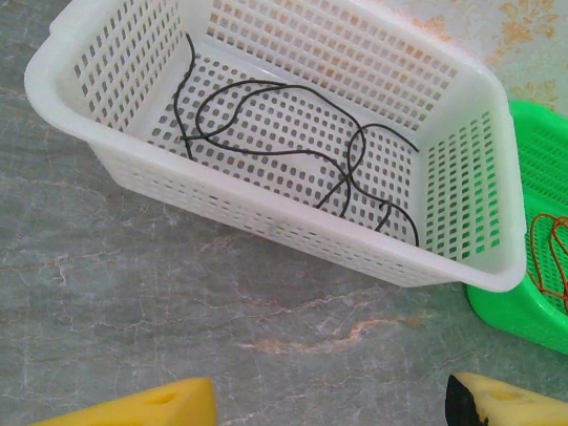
Prompt: how far do the fingers have to go forward to get to the white basket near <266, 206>
Response: 6.3 inches

Prompt: Check whether the end effector's approach axis comes within 0.8 inches of the white basket.
Response: no

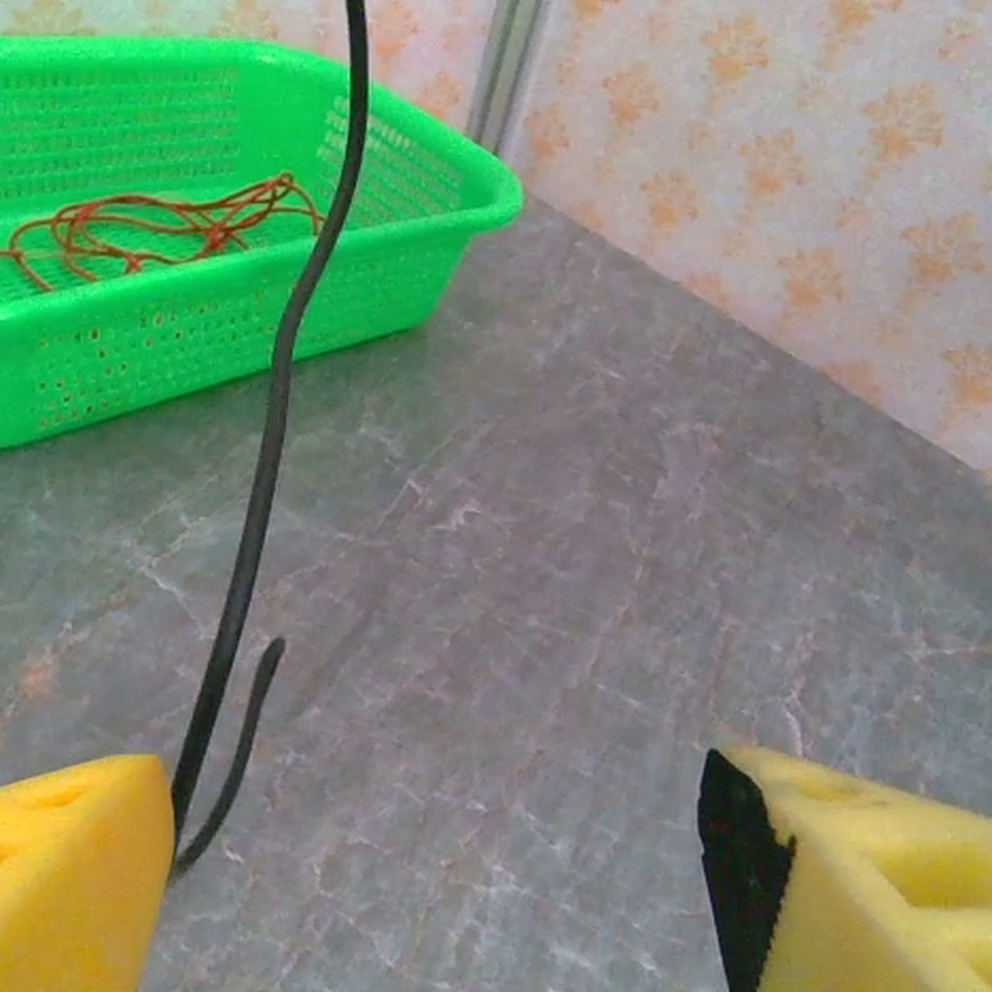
Prompt: how far do the fingers have to go forward to get to the green basket near <73, 357>
Response: 10.4 inches

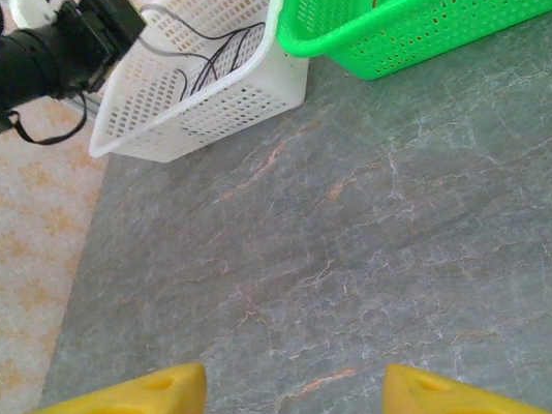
Prompt: how far do the fingers have to go forward to get to the green basket near <424, 18>
Response: 11.1 inches

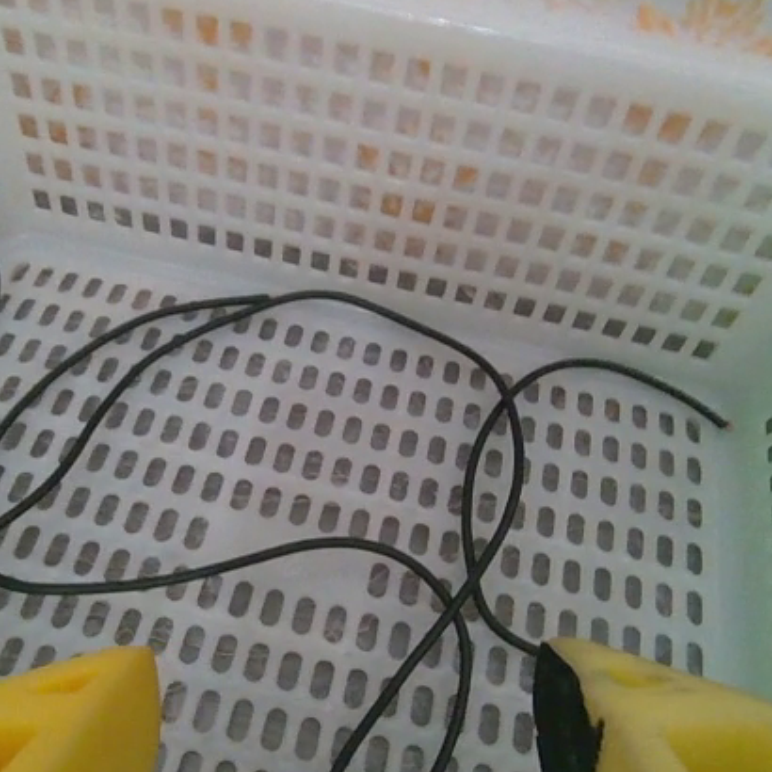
Prompt: how far do the fingers have to go forward to get to the white basket near <398, 123>
Response: 6.6 inches

